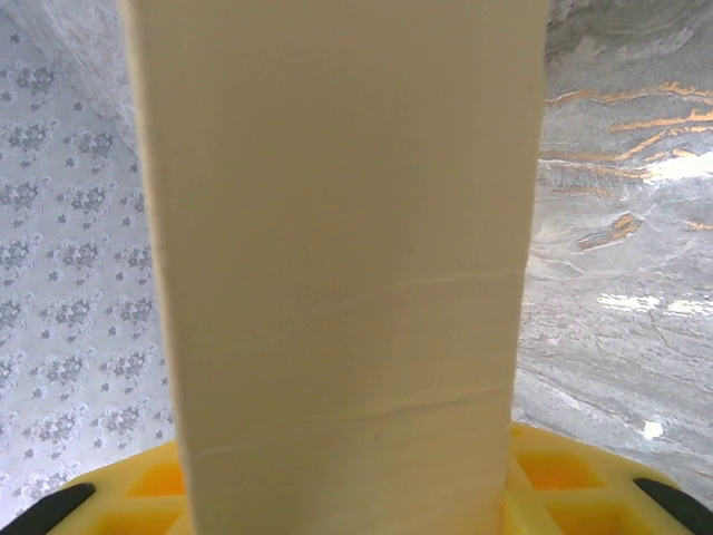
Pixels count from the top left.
3D distance between pixel (650, 207) and pixel (108, 124) (millimeters)	761
the broad card panel at pixel (345, 256) depth (millimeters)	53
